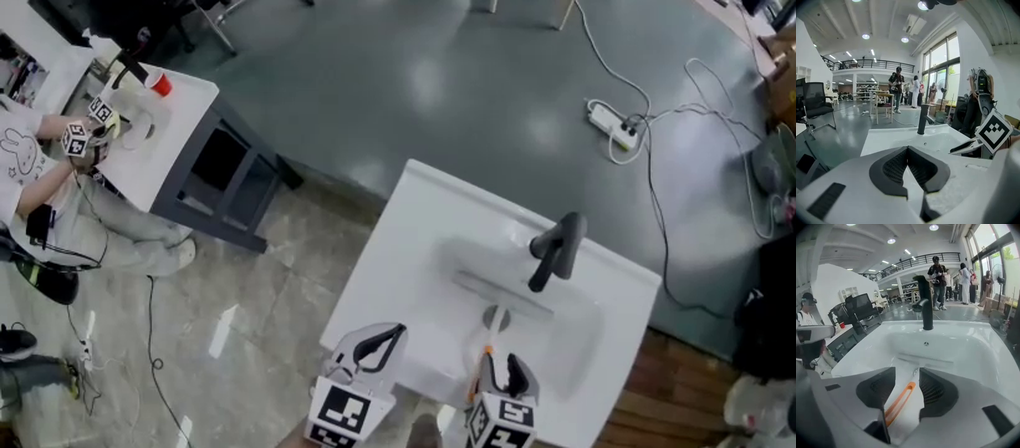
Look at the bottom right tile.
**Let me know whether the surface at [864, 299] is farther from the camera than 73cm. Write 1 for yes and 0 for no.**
1

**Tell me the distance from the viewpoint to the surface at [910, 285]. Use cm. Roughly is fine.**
487cm

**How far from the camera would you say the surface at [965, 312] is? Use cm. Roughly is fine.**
147cm

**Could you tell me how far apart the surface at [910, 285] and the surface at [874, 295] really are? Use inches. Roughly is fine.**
123in

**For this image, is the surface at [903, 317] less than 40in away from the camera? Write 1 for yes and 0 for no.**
0

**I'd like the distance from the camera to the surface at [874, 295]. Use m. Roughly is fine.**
3.94m

